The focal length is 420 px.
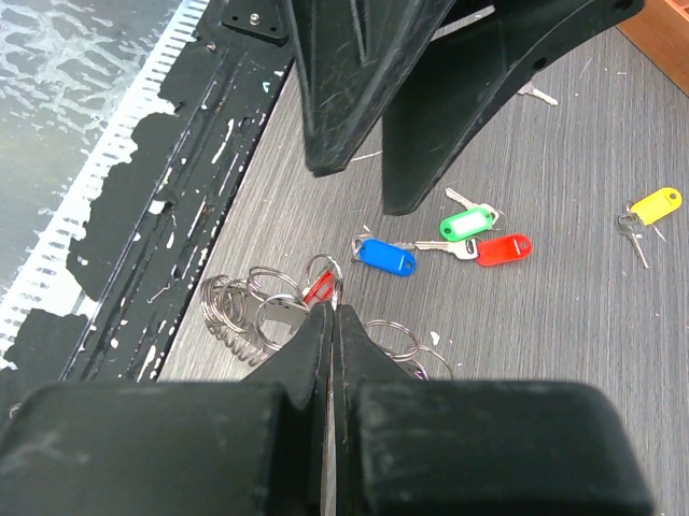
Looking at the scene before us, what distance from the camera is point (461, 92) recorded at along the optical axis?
0.545 feet

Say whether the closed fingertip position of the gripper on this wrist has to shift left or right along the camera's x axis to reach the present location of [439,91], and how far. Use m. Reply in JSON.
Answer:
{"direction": "right", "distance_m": 0.043}

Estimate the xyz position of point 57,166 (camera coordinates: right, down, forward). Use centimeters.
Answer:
(-23.8, -8.2, 35.4)

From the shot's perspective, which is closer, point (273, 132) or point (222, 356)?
point (222, 356)

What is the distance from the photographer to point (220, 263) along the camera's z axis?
34.0cm

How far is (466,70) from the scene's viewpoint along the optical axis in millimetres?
167

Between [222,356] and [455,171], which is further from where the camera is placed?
[455,171]

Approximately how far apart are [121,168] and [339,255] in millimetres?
201

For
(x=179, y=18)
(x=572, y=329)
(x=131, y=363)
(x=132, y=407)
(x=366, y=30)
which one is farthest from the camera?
(x=179, y=18)

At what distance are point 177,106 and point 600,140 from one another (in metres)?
0.41

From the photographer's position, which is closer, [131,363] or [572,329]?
[131,363]

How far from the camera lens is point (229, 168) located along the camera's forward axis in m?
0.37

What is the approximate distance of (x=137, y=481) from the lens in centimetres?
3.0

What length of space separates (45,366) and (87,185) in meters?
0.15

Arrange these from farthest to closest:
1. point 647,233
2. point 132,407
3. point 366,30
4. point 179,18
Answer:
point 179,18
point 647,233
point 366,30
point 132,407

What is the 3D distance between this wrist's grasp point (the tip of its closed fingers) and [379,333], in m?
0.19

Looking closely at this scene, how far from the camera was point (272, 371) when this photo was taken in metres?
0.09

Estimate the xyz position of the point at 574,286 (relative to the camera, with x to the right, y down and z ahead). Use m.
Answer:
(0.202, 0.020, 0.360)

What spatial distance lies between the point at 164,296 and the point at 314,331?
9.82 inches

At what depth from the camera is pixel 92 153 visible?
0.36 m

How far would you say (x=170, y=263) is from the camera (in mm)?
336

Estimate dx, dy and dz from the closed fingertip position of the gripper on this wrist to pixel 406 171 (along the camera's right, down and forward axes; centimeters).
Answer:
(3.0, -5.5, 2.5)

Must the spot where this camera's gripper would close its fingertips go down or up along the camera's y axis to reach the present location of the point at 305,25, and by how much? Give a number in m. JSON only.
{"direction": "up", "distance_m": 0.097}

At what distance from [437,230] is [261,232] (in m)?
0.15

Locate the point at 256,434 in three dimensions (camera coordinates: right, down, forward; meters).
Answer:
(-0.007, 0.014, 0.035)

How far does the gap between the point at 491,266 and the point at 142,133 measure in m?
0.33

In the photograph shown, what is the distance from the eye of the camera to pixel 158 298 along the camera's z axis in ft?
1.07
